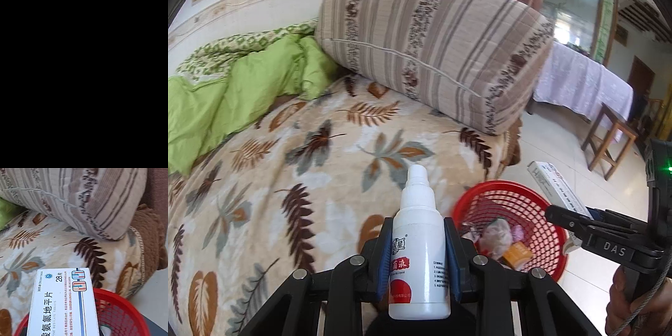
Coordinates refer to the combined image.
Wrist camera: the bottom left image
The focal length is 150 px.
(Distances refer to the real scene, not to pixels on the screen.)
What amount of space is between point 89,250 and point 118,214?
11.1cm

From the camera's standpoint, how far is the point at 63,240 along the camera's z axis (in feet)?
1.360

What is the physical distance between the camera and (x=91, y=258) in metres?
0.338

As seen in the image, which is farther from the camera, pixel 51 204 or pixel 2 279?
pixel 51 204

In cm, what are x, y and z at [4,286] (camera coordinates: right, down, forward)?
(-18.7, 7.5, 31.0)

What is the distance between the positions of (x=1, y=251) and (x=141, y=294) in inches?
26.64

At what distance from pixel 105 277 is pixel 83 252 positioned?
0.248 ft

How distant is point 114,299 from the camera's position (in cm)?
22.7

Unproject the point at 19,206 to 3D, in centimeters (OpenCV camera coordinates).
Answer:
(-35.7, -28.5, 79.6)

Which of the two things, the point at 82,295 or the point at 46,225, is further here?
the point at 46,225

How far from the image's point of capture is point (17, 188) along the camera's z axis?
558 millimetres

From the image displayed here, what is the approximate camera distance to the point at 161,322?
569mm

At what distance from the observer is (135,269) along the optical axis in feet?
1.332

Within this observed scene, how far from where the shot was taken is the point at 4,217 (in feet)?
2.232

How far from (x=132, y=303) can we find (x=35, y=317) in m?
0.680

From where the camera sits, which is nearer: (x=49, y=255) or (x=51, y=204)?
(x=49, y=255)

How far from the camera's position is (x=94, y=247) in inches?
14.25
